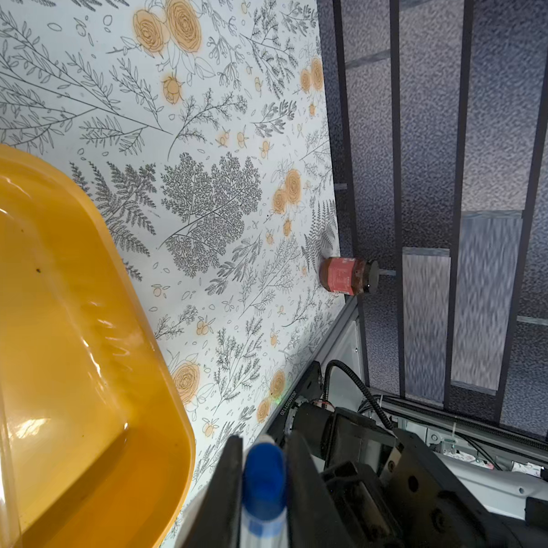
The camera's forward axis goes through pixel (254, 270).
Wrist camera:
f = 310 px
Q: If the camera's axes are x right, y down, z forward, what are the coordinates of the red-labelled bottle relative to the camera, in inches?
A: 5.5, 0.2, 19.1
